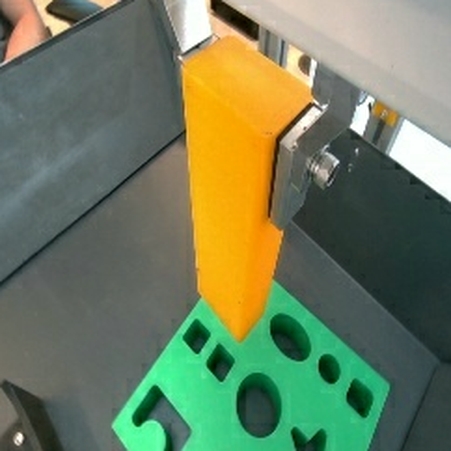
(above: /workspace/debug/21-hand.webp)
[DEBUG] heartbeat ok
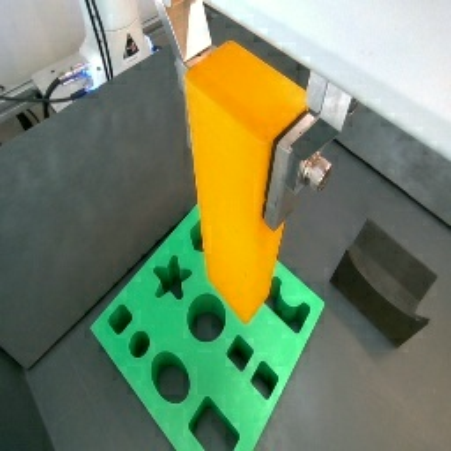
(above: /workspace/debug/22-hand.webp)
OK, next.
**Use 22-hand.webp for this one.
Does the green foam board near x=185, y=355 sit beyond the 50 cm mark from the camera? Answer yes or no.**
no

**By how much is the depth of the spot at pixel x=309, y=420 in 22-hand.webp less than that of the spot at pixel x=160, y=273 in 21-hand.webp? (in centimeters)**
10 cm

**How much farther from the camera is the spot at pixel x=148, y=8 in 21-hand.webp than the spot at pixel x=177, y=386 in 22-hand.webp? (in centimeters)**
18 cm

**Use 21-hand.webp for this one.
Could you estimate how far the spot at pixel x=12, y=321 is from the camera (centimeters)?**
43 cm

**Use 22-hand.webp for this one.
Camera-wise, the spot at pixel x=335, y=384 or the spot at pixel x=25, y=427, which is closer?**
the spot at pixel x=25, y=427

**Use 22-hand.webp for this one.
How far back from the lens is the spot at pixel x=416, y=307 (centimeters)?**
44 cm

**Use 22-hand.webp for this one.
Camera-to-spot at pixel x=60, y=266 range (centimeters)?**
41 cm

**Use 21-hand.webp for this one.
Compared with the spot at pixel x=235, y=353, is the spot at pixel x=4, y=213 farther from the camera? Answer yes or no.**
yes

